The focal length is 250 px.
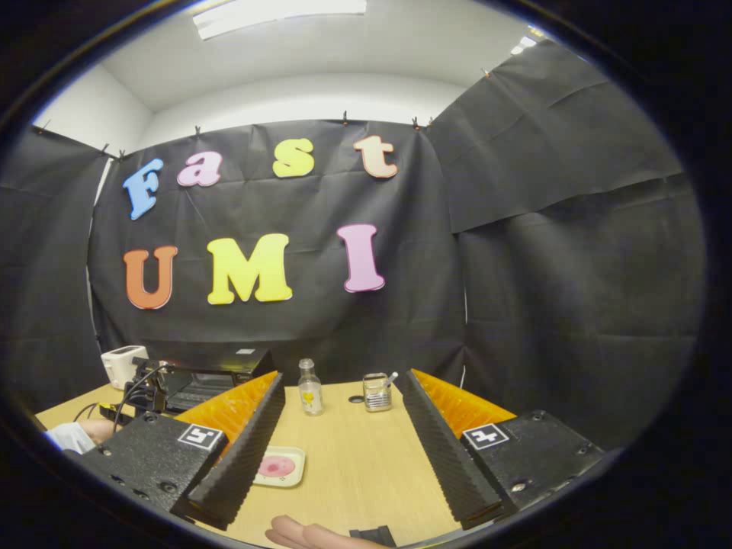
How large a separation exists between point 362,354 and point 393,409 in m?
0.385

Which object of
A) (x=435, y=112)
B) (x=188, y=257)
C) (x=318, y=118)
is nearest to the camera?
(x=188, y=257)

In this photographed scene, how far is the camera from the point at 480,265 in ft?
3.087

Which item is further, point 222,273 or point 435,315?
point 435,315

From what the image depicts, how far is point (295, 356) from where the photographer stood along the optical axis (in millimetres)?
912

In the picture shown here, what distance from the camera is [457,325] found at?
1.039m

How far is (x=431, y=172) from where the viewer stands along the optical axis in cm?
115.9

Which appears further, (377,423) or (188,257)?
(188,257)

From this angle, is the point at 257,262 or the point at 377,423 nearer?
the point at 377,423

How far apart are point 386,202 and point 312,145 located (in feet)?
1.736

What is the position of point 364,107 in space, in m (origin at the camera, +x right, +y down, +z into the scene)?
(0.029, -1.249, 1.278)

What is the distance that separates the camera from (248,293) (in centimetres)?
91.3

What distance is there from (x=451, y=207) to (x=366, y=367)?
917 mm

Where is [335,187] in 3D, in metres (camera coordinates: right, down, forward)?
(-0.134, -0.455, 1.054)

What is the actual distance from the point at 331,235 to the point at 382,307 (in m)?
0.404

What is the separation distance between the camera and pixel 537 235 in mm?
662

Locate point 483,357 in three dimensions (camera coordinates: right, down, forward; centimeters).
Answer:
(49.8, 38.5, 89.5)

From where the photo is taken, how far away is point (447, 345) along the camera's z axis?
40.47 inches

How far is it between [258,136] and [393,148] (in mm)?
728

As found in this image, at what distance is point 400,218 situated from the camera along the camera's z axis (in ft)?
3.558

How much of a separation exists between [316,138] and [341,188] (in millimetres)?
405

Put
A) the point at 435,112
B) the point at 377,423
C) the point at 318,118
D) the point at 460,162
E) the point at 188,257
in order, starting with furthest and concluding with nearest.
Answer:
the point at 435,112 → the point at 318,118 → the point at 460,162 → the point at 188,257 → the point at 377,423

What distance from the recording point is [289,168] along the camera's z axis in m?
1.038
